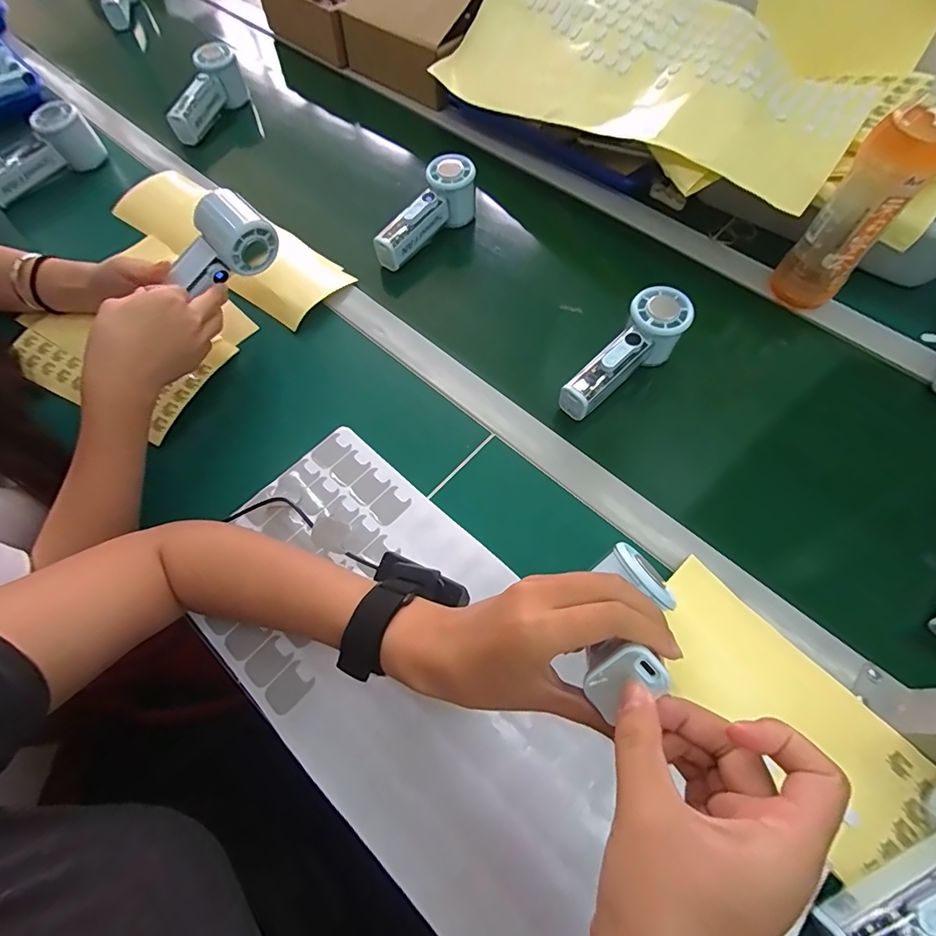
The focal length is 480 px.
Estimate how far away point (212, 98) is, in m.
0.65
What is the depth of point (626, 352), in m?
0.45
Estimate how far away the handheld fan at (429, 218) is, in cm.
56.2
